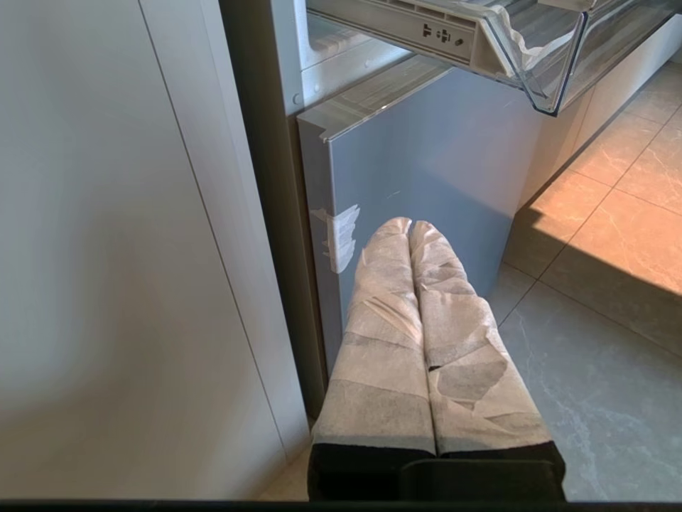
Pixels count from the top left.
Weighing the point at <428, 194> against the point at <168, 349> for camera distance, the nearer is the point at <168, 349>.
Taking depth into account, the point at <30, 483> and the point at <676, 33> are 266.5 centimeters apart.
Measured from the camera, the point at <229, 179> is 48.4 centimeters away.
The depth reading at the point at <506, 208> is 100.7 centimeters.
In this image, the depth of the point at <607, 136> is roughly 179.8 centimeters.
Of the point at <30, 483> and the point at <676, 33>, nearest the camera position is the point at <30, 483>.
